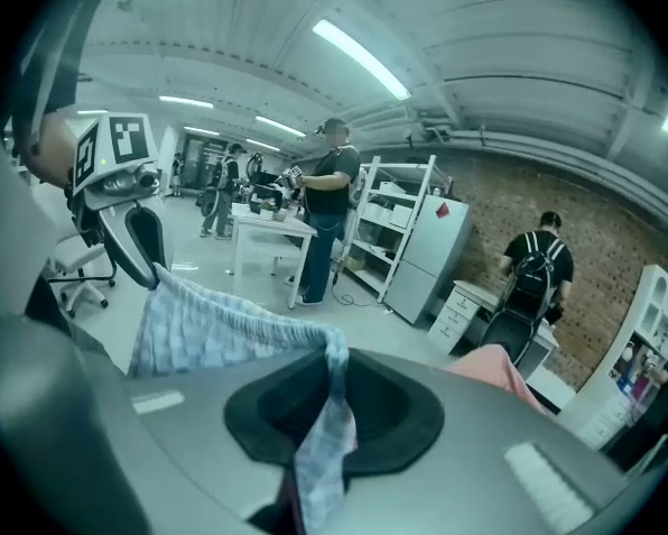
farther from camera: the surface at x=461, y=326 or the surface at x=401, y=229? The surface at x=401, y=229
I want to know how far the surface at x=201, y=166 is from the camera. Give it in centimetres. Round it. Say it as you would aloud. Four hundred twenty-seven centimetres
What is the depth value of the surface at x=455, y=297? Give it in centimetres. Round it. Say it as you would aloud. One hundred fifty-six centimetres
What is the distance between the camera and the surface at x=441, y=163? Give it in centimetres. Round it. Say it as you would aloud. Two hundred sixteen centimetres
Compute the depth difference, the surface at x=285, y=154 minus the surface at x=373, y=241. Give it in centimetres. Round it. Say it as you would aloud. Two hundred twenty-five centimetres
